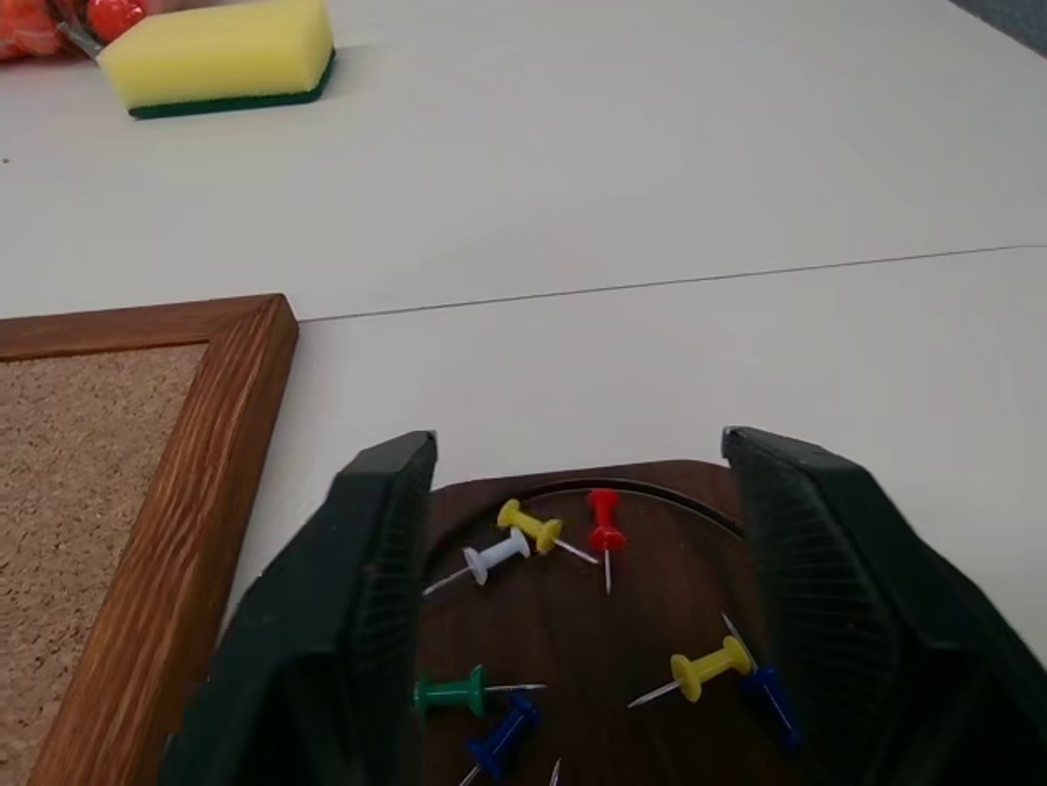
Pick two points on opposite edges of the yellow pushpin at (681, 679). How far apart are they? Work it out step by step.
True size: about 2.4 cm
Edges: (627, 708), (743, 647)
Size in the image = sqrt((743 - 627)^2 + (708 - 647)^2) = 131 px
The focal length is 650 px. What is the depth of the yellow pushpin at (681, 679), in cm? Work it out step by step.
Distance = focal length * true size / size in the image = 650 * 2.4 / 131 = 11.9 cm
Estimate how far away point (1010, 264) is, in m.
0.212
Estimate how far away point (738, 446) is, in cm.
10.3
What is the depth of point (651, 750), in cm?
11.2
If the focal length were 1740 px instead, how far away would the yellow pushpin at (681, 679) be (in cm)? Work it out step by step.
Distance = focal length * true size / size in the image = 1740 * 2.4 / 131 = 31.9 cm
